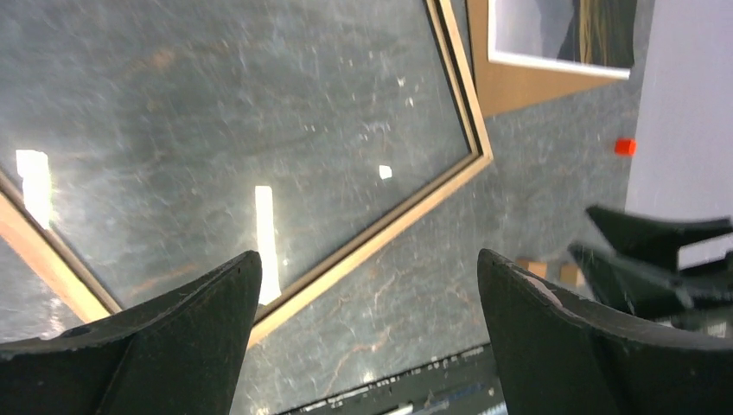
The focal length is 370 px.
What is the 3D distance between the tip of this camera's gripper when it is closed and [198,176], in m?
0.219

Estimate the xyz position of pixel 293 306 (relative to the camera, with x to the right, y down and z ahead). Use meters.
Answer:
(-0.077, 0.095, 0.366)

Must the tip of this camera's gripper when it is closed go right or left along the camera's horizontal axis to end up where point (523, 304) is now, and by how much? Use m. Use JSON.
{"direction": "right", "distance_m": 0.043}

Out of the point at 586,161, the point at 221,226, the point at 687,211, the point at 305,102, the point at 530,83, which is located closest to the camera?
the point at 221,226

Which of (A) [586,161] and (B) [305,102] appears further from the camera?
(A) [586,161]

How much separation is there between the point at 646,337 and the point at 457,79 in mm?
429

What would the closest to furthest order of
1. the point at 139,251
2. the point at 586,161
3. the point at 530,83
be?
the point at 139,251 < the point at 530,83 < the point at 586,161

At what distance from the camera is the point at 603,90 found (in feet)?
2.134

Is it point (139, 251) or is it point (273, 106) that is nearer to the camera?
point (139, 251)

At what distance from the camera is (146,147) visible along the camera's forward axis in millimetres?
286

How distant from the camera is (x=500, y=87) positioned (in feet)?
1.628

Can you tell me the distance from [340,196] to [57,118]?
23.2 centimetres

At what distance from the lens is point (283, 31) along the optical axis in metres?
0.331

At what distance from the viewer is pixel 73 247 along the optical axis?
0.270 meters

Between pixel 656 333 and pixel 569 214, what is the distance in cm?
64.7

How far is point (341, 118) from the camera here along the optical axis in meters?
0.376

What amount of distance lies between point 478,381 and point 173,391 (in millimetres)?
566

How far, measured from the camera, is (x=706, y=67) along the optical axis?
682 mm

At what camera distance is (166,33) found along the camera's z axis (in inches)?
11.13

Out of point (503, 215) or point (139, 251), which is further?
point (503, 215)

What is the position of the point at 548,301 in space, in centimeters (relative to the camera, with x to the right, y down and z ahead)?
(4.2, 2.2, 8.9)

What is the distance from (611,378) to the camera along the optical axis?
2.54 inches

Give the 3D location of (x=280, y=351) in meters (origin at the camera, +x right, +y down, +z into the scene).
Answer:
(-0.092, 0.143, 0.375)

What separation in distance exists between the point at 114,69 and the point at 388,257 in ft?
1.011

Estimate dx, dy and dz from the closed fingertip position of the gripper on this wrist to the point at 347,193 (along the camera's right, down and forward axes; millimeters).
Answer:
(-23, -35, 242)

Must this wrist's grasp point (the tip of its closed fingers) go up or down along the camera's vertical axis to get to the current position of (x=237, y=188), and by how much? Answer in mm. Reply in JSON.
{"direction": "up", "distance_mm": 37}

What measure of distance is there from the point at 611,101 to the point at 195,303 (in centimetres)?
78.3
